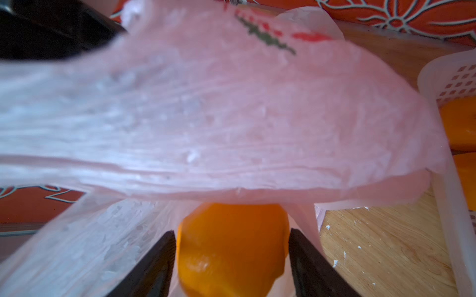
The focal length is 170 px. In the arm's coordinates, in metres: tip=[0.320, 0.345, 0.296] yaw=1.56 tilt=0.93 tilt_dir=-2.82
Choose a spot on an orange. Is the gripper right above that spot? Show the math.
Orange: pixel (232, 255)
Spot straight below the gripper: (234, 239)
Gap right in the image ≈ 0.004 m
Gap up in the image ≈ -0.005 m
Image right, in the arm's axes = (cos(yaw), sin(yaw)) = (cos(1.56), sin(1.56)) = (0.011, 1.000)
Image up, in the arm's axes = (-sin(yaw), cos(yaw)) = (-1.000, 0.011)
Move = gap right * image right + gap up * image up = 0.004 * (0.011, 1.000) + (-0.005) * (-1.000, 0.011) = (0.005, 0.004) m
Target = tip + move = (0.320, 0.345) + (0.005, 0.004) = (0.325, 0.349) m
Length of the move = sqrt(0.005^2 + 0.004^2) = 0.006 m
Lined up (within 0.02 m)? 0.006 < 0.02, so yes
